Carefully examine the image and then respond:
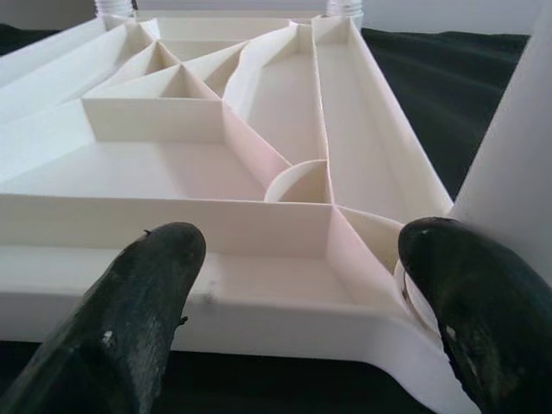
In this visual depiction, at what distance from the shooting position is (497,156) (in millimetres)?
74

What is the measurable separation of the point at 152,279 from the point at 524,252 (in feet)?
0.264

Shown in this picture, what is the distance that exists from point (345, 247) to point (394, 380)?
0.151 feet

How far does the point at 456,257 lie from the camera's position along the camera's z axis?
0.076 metres

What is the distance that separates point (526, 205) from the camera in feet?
0.226

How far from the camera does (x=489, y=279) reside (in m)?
0.068

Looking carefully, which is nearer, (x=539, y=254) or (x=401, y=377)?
(x=539, y=254)

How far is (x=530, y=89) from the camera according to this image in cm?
6.7

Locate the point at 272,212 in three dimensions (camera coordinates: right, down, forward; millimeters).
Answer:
(-1, 4, 134)

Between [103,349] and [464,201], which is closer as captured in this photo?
[103,349]

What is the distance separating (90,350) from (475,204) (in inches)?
3.37

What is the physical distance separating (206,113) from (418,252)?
16.6 cm

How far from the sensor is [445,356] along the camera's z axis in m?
0.092

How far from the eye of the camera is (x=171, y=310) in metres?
0.074

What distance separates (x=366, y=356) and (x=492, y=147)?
0.075 metres

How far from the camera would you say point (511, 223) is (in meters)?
0.075

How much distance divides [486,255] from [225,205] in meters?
0.087

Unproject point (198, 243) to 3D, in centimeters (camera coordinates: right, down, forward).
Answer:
(-2.2, 1.2, 10.0)

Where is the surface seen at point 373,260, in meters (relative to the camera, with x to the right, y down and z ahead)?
(0.032, 0.019, 0.115)

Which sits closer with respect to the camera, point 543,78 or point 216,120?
point 543,78

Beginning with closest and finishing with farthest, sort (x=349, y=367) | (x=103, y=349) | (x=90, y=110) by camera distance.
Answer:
(x=103, y=349)
(x=349, y=367)
(x=90, y=110)

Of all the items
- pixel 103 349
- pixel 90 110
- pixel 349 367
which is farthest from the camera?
pixel 90 110

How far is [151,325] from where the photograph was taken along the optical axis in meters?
0.066
